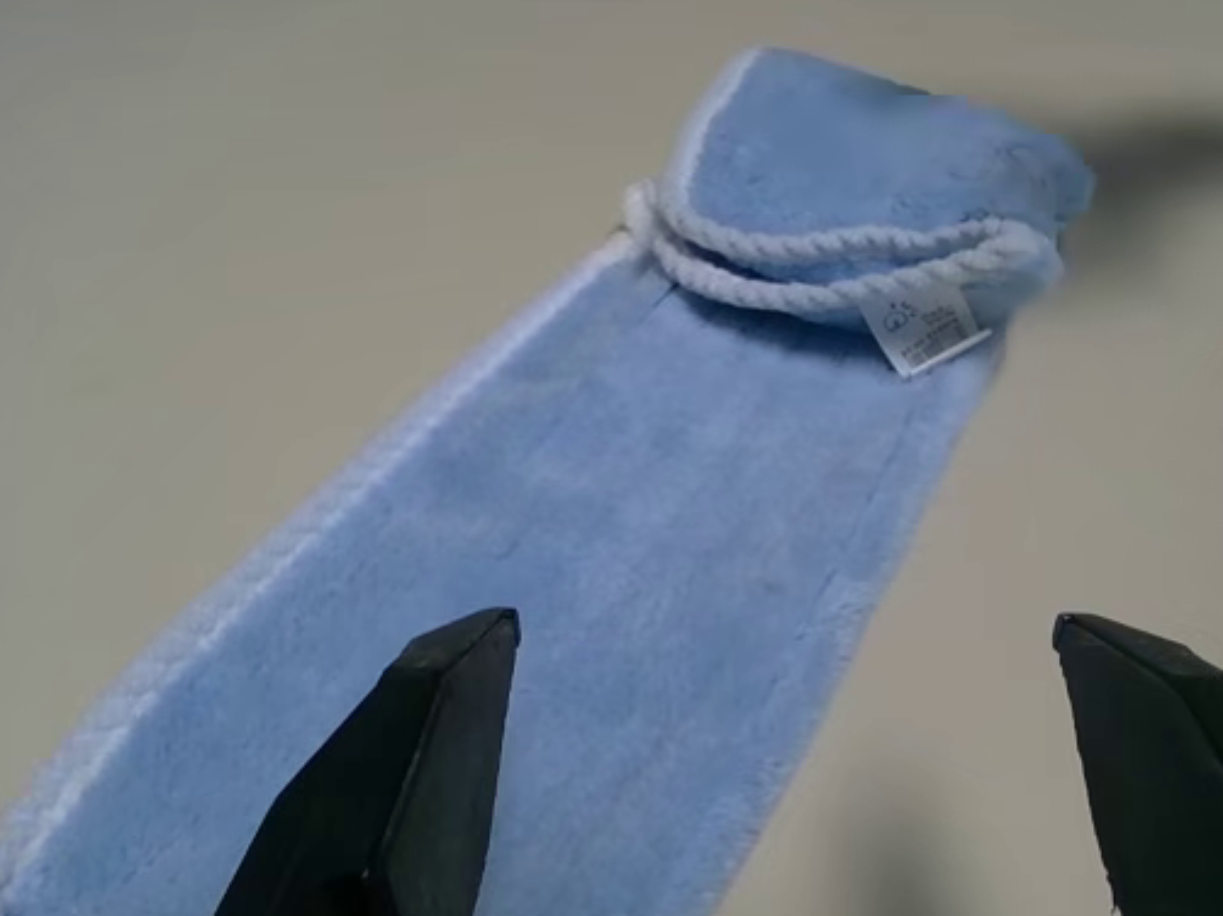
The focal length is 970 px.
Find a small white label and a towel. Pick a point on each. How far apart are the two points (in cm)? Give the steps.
Small white label: pixel (924, 327), depth: about 22.3 cm
Towel: pixel (685, 464), depth: about 20.3 cm
Gap in the image plane: about 6.4 cm
Depth gap = 22.3 - 20.3 = 2.0 cm
Distance = sqrt(gap in the image plane^2 + depth gap^2) = sqrt(6.4^2 + 2.0^2) = 6.7 cm
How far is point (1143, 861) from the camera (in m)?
0.097
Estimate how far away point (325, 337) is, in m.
0.234
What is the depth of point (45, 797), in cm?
15.0
